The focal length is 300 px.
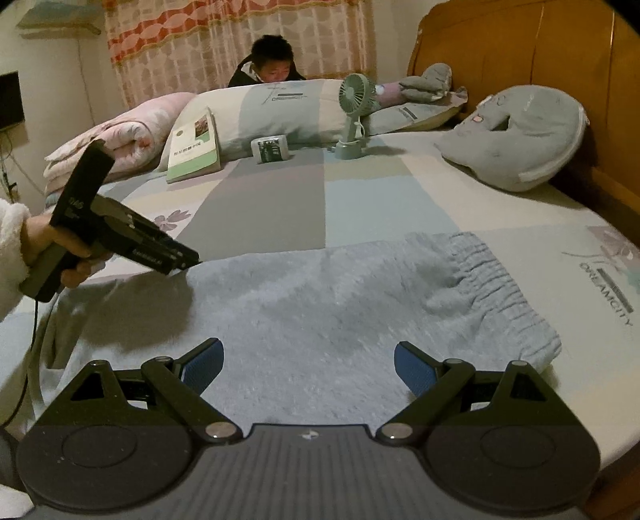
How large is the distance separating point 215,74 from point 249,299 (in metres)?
2.547

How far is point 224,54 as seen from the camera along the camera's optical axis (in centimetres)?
189.7

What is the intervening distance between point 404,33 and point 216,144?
220.3 cm

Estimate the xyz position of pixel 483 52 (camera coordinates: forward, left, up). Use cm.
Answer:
(61.8, -54.2, 70.5)

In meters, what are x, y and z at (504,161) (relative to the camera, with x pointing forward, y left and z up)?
(0.392, -0.322, 0.192)

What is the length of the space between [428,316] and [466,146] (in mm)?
446

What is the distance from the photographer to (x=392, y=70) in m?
2.031

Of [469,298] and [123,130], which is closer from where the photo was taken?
[469,298]

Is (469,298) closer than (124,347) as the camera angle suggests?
Yes

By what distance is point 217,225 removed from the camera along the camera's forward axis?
0.460 m

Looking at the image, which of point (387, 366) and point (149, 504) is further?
point (387, 366)

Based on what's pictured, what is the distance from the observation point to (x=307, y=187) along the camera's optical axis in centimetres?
53.0

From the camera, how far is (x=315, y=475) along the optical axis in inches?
1.77

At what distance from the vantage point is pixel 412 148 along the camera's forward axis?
26.73 inches

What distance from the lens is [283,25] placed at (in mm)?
1764

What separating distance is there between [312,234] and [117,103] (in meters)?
2.983

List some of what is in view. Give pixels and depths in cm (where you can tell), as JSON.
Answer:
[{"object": "pink quilt", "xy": [119, 135], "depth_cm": 88.2}, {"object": "person", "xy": [269, 60], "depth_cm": 108.8}, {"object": "garment", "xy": [320, 304], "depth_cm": 26.1}, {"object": "pillow", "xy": [279, 108], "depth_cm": 76.3}, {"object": "fluffy white sleeve", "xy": [10, 255]}, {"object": "small green fan", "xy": [354, 115], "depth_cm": 60.8}]

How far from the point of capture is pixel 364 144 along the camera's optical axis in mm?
748
